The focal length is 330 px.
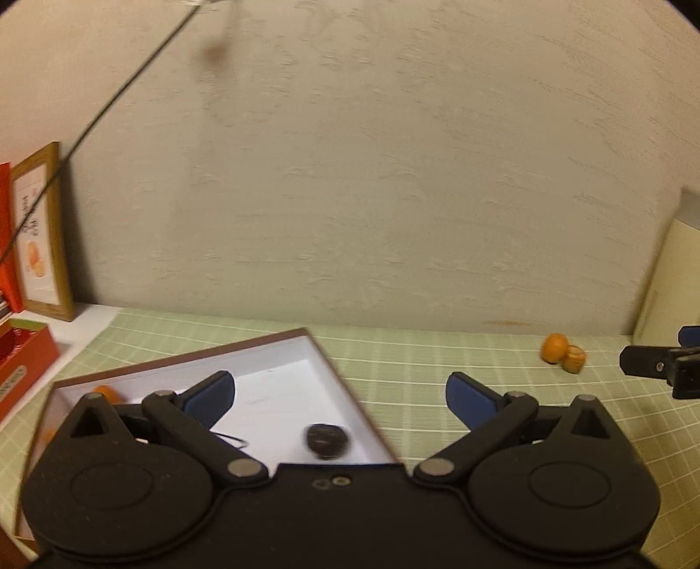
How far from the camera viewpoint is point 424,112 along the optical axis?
0.334 metres

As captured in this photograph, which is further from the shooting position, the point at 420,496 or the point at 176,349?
the point at 176,349

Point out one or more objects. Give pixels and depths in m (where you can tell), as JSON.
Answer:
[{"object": "small orange fruit", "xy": [107, 393]}, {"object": "dark round fruit", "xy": [327, 441], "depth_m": 0.249}, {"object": "shallow white-lined box", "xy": [280, 372], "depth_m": 0.363}, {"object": "green checked cloth", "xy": [438, 363], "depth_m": 0.372}]

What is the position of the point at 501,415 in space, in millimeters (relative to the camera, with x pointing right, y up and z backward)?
(45, -34, -81)

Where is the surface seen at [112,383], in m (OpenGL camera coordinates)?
(-0.259, -0.097, -0.289)

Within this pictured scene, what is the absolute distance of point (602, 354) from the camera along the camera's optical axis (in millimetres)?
353

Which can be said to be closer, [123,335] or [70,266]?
[123,335]

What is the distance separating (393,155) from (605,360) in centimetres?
40.3

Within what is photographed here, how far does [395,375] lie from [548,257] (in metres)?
0.267

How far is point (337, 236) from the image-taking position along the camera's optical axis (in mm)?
420

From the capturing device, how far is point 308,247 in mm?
432

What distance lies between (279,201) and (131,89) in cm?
32.4

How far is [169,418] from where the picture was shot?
77 millimetres

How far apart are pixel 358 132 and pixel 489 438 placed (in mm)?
371

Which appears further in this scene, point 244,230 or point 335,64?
point 244,230

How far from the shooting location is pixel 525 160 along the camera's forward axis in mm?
335

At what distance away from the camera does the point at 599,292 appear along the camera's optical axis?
1.268ft

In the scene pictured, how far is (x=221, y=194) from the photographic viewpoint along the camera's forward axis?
416 mm
